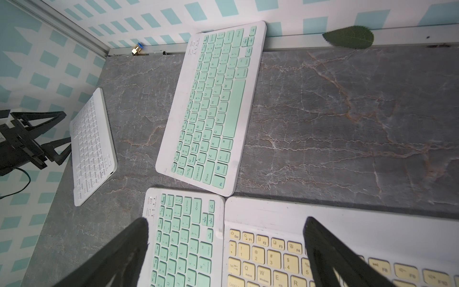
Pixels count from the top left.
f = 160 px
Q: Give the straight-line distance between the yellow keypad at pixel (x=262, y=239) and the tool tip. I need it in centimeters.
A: 11.3 cm
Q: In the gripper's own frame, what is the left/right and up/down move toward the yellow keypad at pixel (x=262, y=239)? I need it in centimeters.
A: right: 4.1 cm, down: 9.0 cm
